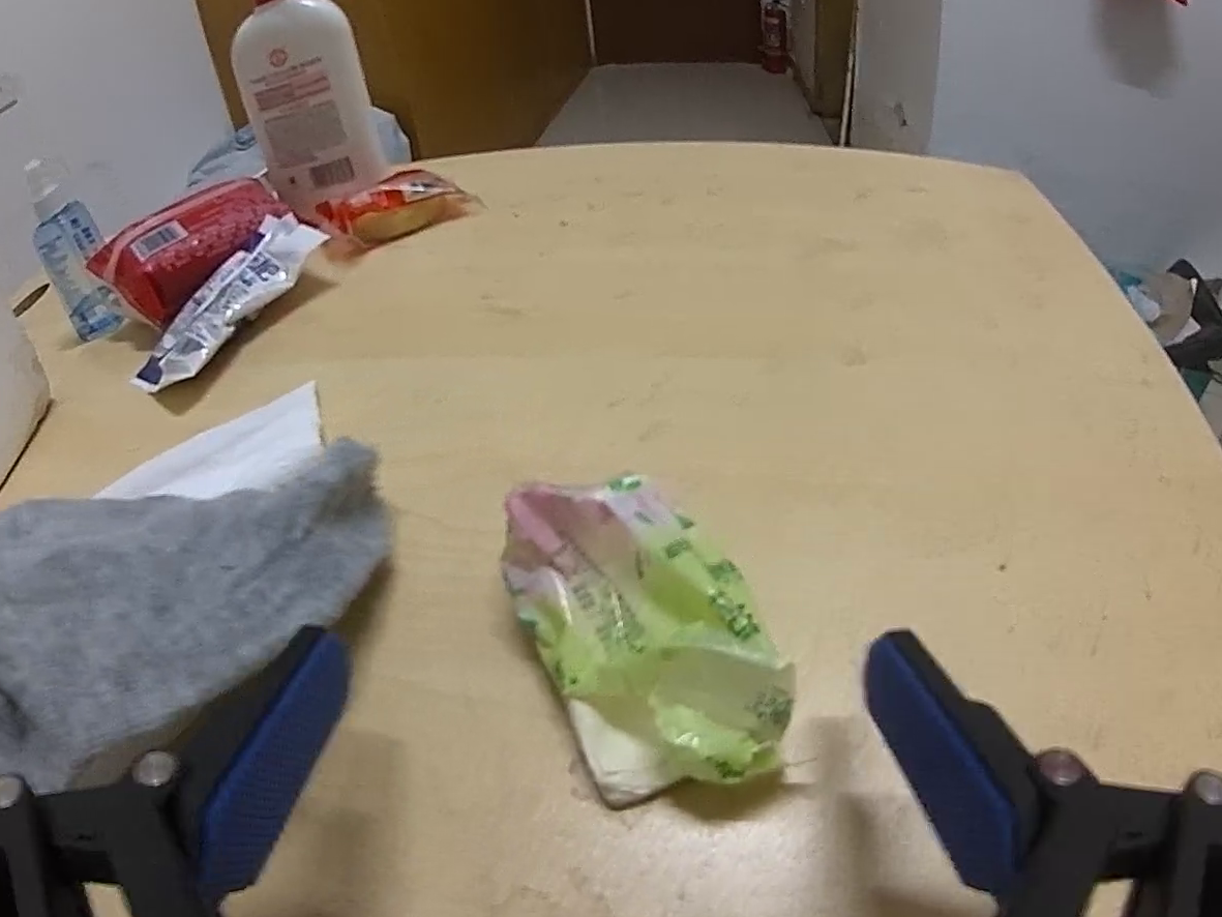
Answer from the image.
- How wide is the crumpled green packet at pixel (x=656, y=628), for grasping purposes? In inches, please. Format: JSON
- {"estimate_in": 1.9}
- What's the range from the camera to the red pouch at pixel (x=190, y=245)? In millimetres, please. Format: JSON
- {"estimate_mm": 274}
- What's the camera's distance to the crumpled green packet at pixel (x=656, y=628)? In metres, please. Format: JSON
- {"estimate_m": 0.127}
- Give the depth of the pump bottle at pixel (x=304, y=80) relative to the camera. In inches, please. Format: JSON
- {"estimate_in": 11.3}
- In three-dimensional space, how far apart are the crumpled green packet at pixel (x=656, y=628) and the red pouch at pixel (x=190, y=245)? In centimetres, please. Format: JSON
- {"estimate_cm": 31.2}
